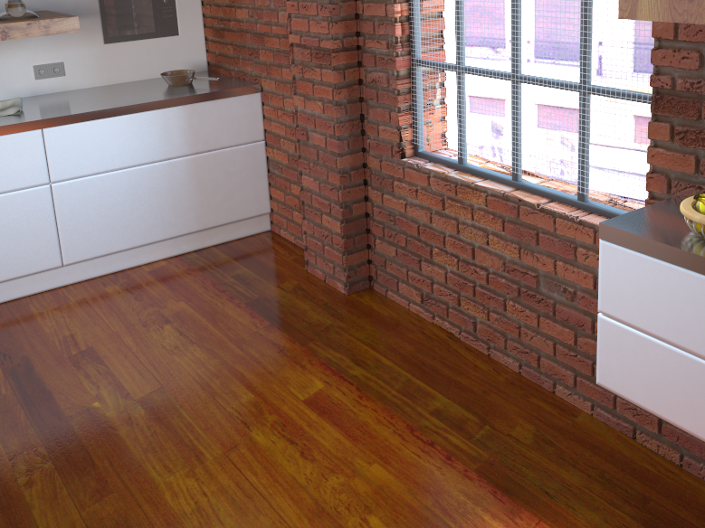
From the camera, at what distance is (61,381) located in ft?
10.6

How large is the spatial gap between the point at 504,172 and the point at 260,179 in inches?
69.4

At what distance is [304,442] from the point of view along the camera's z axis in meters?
2.79

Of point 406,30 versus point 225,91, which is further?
point 225,91

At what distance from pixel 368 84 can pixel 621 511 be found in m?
1.93

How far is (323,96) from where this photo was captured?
11.5ft

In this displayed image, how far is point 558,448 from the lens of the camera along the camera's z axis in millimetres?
2685

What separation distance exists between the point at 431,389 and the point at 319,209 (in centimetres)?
116

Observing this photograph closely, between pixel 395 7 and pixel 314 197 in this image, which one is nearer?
pixel 395 7

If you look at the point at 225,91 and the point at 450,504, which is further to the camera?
the point at 225,91

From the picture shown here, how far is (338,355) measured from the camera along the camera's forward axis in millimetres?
3298

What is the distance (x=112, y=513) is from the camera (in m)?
2.53

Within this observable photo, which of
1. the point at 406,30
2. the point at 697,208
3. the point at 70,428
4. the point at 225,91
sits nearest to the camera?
the point at 697,208

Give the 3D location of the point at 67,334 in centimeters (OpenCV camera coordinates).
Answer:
(-125, 31, 359)

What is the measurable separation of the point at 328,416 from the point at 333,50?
1515 millimetres

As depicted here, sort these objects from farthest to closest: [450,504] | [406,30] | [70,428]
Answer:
[406,30]
[70,428]
[450,504]

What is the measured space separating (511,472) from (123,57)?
325 cm

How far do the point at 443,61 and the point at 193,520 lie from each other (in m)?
1.88

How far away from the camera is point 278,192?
445cm

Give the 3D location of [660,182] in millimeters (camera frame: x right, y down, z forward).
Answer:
(895, -237, 2309)

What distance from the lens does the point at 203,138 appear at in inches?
166

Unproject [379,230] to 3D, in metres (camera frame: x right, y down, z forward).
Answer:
(0.12, -0.16, 3.67)

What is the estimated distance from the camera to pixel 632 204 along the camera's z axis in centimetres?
272
